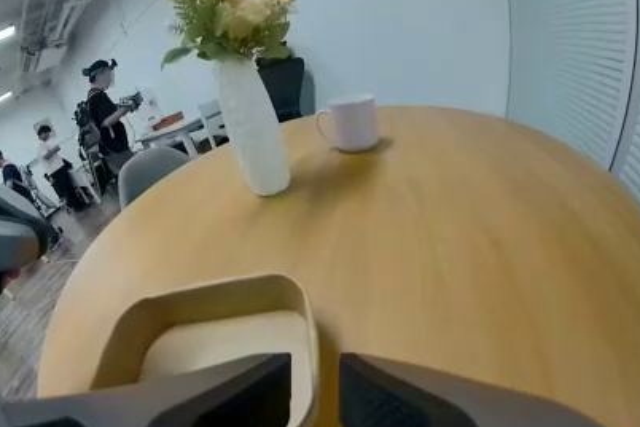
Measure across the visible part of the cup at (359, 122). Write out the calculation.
Real size ≈ 8.7 cm
Opposite edges: (330, 126), (378, 121)
Apparent size = √((378 - 330)² + (126 - 121)²) = 48 px
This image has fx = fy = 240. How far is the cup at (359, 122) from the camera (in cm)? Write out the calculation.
Depth = focal length × real size / apparent size = 240 × 8.7 / 48 = 43.5 cm
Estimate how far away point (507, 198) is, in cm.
25.2
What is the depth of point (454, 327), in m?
0.16
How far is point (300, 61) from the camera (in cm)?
160.6
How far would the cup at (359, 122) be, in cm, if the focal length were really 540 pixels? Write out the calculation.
Depth = focal length × real size / apparent size = 540 × 8.7 / 48 = 97.9 cm
